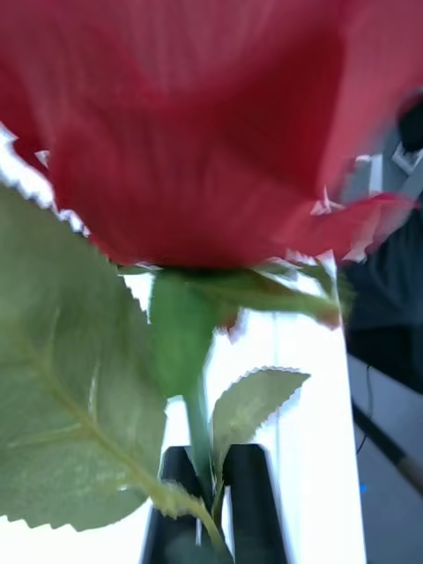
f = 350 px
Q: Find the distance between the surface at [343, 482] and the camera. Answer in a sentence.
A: Relative to the camera, the surface at [343, 482] sits at a depth of 37.6 cm.
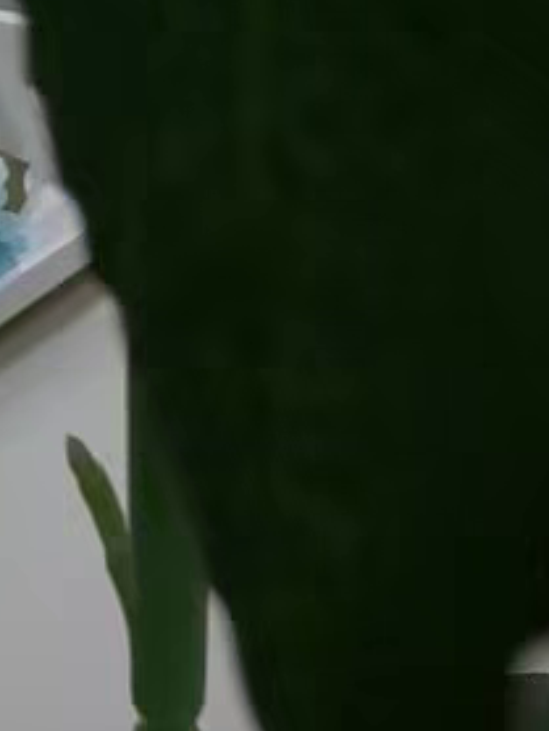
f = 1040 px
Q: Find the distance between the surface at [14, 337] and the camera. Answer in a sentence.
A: Relative to the camera, the surface at [14, 337] sits at a depth of 69.1 cm.
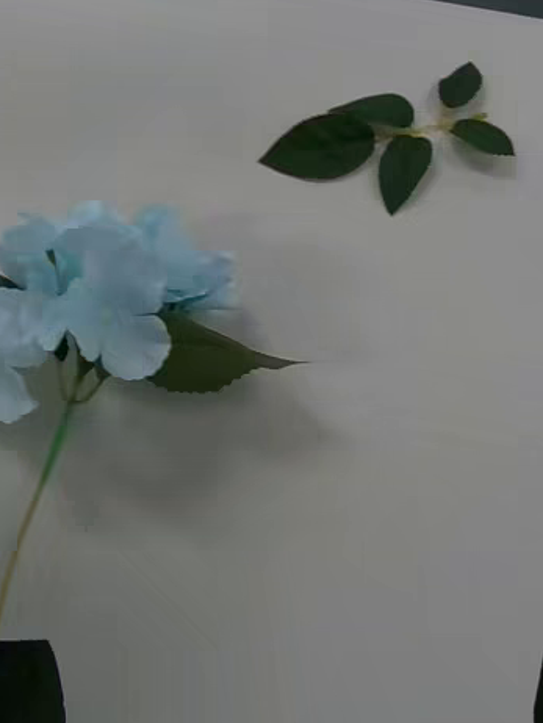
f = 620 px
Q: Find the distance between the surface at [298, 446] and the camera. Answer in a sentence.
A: Relative to the camera, the surface at [298, 446] sits at a depth of 33.7 cm.
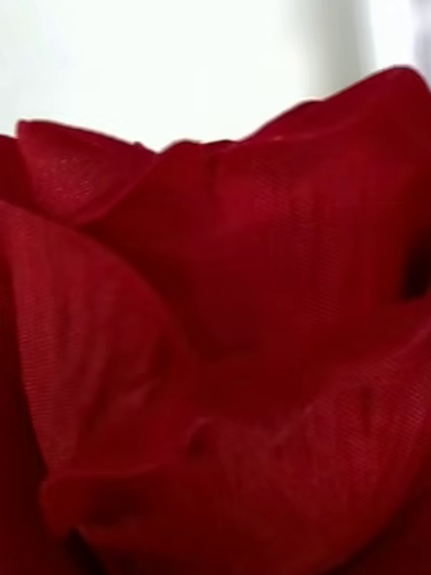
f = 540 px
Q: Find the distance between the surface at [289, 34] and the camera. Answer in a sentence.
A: Relative to the camera, the surface at [289, 34] sits at a depth of 25.7 cm.
